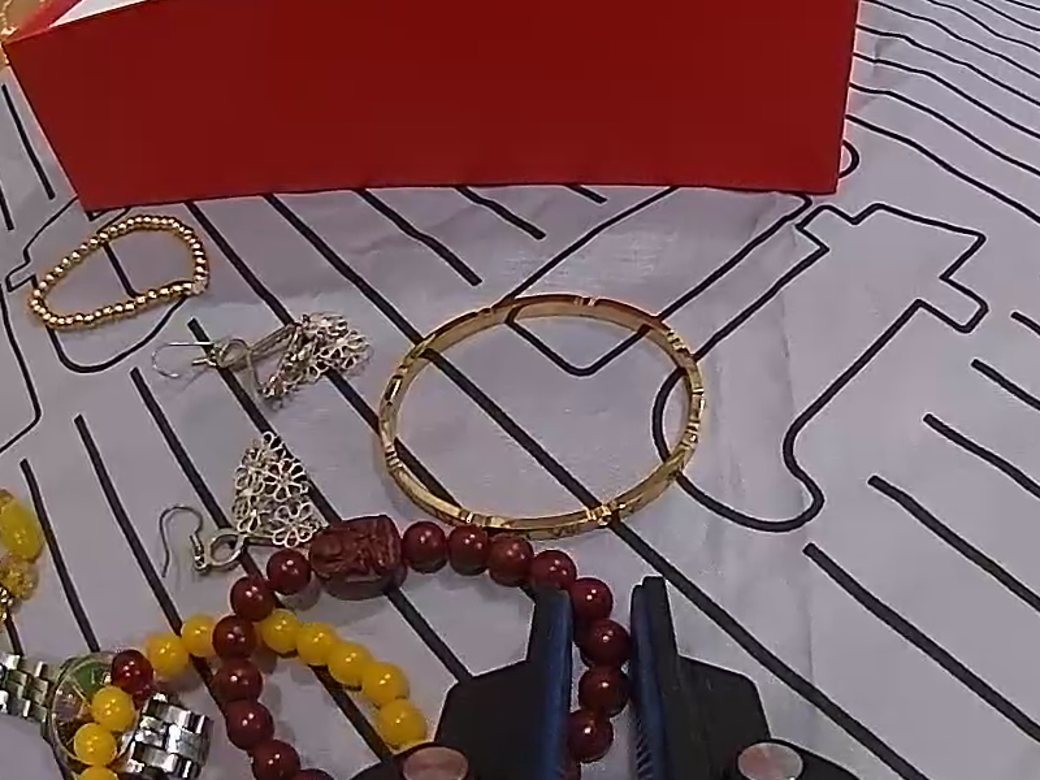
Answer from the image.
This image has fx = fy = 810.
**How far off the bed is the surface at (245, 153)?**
1.5 centimeters

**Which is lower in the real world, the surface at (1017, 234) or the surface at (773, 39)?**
The surface at (1017, 234)

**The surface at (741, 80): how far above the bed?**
3.1 centimeters

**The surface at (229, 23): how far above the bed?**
5.5 centimeters

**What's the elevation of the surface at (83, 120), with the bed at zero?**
3.4 centimeters

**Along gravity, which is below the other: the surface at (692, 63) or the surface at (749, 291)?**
The surface at (749, 291)

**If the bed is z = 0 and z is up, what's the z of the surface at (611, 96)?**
2.6 centimeters

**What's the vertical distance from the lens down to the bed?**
12.3 centimeters

